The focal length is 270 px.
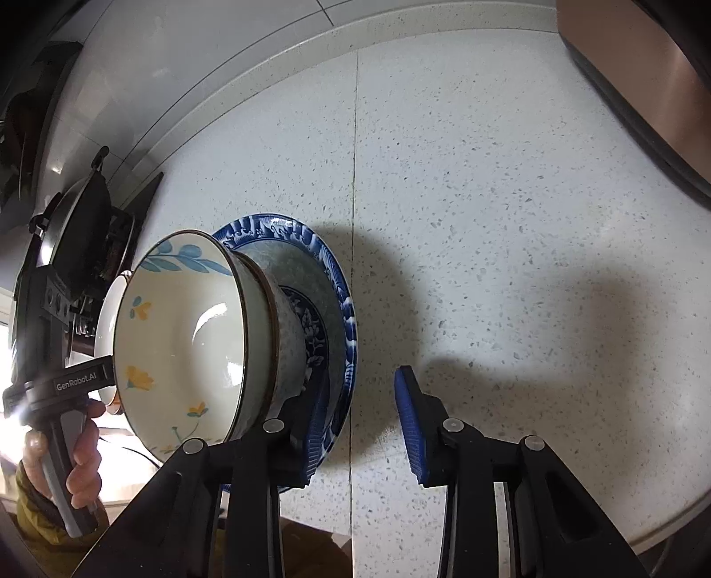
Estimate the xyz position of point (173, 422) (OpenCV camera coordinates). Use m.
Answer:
(-0.111, 0.072, 0.128)

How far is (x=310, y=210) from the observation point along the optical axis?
0.215 meters

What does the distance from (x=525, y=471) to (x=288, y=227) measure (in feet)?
0.511

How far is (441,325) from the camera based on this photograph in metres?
0.153

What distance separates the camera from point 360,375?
0.164m

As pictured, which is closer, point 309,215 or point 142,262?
point 142,262

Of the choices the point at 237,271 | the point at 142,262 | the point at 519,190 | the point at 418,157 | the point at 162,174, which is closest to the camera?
the point at 237,271

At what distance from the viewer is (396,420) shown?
14.8 cm

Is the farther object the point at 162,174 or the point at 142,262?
the point at 162,174

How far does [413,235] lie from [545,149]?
0.435 feet

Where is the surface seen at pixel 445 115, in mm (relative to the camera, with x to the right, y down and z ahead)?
(77, -164, 190)

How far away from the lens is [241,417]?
89 millimetres

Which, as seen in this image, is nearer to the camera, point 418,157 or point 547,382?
point 547,382

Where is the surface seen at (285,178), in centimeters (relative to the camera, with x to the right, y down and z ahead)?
(-6.9, -12.1, 24.0)

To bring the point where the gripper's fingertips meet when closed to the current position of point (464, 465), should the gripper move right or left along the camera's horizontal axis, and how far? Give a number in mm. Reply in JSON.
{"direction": "right", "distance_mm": 27}

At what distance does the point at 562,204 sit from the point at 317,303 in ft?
0.583

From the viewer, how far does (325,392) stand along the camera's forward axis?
0.107 m

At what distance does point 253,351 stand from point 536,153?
0.733ft

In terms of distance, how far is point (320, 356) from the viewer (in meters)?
0.163

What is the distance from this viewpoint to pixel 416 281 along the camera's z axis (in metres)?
0.166

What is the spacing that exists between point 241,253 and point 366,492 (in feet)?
0.512

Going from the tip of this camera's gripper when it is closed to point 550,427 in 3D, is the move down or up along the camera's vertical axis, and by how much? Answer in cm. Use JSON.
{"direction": "down", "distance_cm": 3.2}

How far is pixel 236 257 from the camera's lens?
0.367ft

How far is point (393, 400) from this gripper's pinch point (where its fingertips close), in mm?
36

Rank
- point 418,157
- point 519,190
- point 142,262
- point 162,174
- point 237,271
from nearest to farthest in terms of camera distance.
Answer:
point 237,271 → point 142,262 → point 519,190 → point 418,157 → point 162,174

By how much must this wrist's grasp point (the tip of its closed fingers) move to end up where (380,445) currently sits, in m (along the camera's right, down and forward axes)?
(0.012, 0.048, 0.018)

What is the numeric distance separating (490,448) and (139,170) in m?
0.783
